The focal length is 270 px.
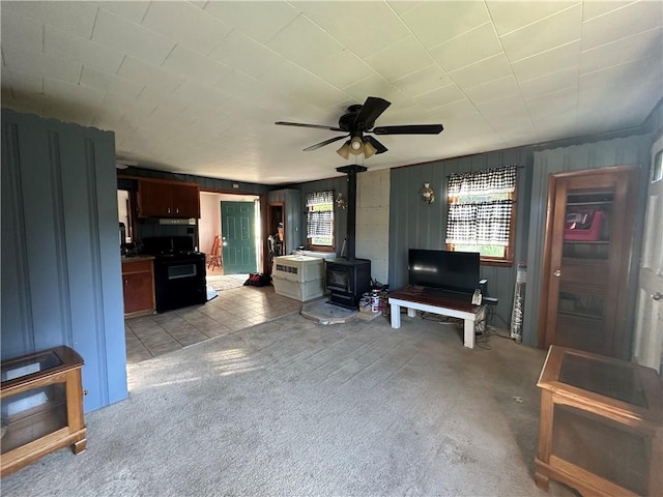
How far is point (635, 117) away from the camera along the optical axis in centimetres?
248

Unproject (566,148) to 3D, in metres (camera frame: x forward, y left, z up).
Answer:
(2.84, -2.46, 1.05)

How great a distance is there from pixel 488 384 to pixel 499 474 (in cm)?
96

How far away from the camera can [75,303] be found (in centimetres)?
201

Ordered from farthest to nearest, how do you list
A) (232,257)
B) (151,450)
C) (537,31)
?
1. (232,257)
2. (151,450)
3. (537,31)

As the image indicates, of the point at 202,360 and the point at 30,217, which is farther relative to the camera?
the point at 202,360

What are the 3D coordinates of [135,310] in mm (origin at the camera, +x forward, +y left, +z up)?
(4125, 2991, -939)

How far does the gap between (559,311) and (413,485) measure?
9.00ft

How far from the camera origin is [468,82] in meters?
1.89

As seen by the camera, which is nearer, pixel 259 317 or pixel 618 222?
pixel 618 222

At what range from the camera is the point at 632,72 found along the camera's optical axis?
1.76m

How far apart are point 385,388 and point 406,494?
0.92 metres

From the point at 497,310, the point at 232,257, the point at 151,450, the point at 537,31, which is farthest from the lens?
the point at 232,257

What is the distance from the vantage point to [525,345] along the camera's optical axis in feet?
10.4

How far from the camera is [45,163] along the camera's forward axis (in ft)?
6.10

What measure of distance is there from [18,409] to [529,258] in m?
4.58

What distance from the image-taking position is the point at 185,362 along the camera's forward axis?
276 cm

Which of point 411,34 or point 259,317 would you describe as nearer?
point 411,34

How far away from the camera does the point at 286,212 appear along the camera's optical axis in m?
6.19

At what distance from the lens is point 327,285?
15.5 ft

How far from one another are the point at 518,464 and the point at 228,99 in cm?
315

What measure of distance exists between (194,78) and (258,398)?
7.93 ft

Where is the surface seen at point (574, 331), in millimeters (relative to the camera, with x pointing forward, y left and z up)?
(3023, -2713, -931)
